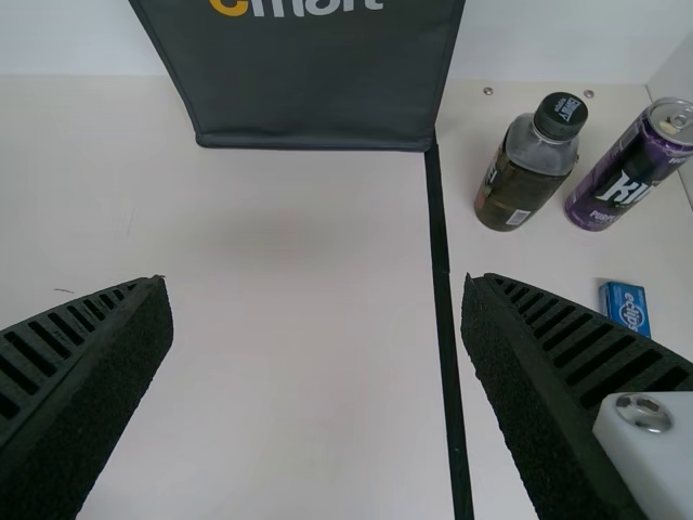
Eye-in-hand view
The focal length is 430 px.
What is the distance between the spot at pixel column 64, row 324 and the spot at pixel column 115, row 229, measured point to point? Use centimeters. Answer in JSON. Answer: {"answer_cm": 46.0}
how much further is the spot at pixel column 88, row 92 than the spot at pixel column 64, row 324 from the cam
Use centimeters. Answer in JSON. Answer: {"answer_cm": 49.2}
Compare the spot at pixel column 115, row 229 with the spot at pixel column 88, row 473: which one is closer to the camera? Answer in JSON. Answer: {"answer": "spot at pixel column 88, row 473"}
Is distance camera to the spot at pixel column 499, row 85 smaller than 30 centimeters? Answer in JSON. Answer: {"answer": false}
